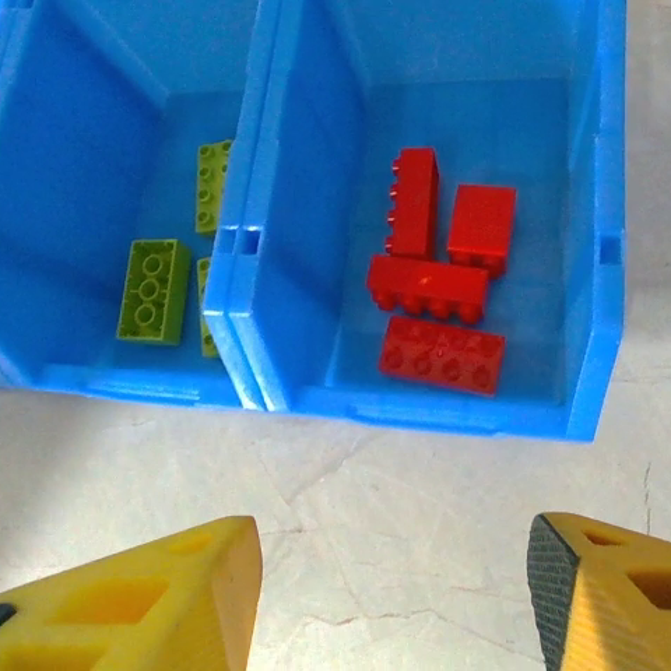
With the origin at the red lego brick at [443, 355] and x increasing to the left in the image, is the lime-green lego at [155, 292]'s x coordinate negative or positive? positive
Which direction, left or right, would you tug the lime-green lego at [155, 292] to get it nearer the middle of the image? right
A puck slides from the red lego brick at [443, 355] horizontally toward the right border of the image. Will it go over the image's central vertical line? no
